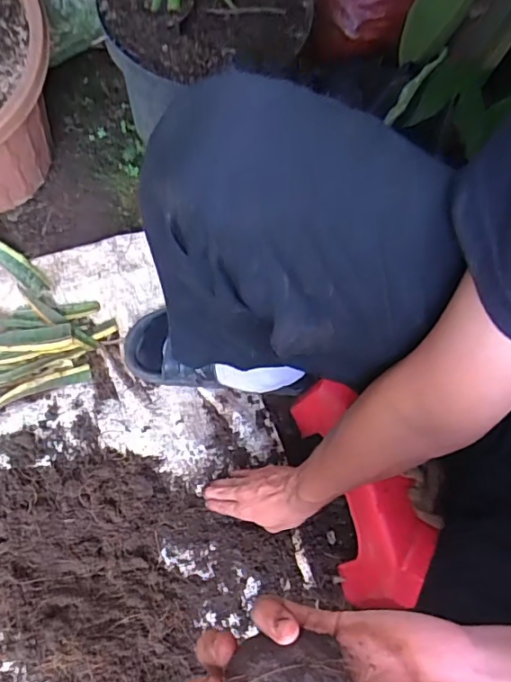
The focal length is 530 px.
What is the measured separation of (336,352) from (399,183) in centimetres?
11.2

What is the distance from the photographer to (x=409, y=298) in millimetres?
365

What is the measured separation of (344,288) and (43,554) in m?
0.544

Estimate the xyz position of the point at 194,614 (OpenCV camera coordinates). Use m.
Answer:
(-0.082, 0.367, 0.634)

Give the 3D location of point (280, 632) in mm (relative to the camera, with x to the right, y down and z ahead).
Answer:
(9, 117, 192)

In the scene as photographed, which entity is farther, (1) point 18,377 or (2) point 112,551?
(1) point 18,377

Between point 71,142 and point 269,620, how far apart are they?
872 millimetres

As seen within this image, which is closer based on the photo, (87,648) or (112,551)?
(87,648)

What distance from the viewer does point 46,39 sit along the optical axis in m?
0.676

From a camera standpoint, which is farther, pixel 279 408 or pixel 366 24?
pixel 366 24

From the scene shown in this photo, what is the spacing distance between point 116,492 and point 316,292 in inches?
17.93

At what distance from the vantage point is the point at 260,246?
0.305 metres

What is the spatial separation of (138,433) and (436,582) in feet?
1.423

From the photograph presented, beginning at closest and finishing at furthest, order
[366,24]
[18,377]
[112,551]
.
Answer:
[112,551] < [18,377] < [366,24]

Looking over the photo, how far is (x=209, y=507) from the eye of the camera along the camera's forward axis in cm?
68.7

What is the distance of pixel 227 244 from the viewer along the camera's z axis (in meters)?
0.302

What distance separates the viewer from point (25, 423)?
691mm

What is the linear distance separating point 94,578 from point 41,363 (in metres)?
0.311

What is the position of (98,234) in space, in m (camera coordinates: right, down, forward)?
(-0.246, -0.148, 0.822)

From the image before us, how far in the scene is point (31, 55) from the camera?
2.178ft

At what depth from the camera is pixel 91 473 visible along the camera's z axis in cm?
66.2

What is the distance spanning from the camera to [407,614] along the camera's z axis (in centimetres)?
21.9

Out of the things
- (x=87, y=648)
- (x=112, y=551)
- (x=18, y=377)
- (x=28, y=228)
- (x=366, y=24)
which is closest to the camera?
(x=87, y=648)
